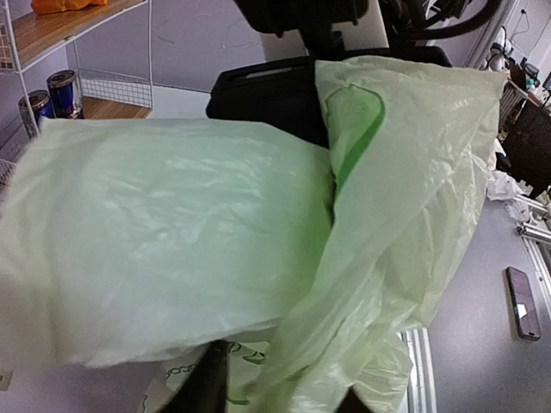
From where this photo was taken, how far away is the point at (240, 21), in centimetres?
57.2 centimetres
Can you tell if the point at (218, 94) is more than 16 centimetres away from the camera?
nope
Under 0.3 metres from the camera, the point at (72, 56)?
nope
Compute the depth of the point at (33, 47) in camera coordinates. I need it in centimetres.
22.4 centimetres
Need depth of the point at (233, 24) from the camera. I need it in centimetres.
57.8 centimetres
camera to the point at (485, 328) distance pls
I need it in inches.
14.9 inches
